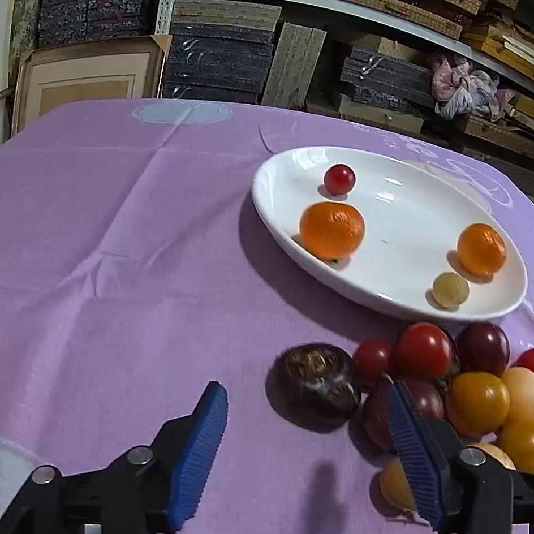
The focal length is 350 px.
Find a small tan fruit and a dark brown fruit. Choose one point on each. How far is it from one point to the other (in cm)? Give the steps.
Small tan fruit: pixel (451, 289), depth ~ 23.7 cm
Dark brown fruit: pixel (317, 386), depth ~ 16.4 cm
Offset across the image ~ 11.1 cm
Depth offset = 23.7 - 16.4 = 7.3 cm
Total distance = sqrt(offset across the image**2 + depth offset**2) = sqrt(11.1**2 + 7.3**2) = 13.3 cm
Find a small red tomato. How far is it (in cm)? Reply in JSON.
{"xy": [340, 179], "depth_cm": 32.0}
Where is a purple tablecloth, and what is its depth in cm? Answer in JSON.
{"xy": [81, 281], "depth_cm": 19.8}
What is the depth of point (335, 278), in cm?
20.5
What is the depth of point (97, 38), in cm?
87.6
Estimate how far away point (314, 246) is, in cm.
23.8
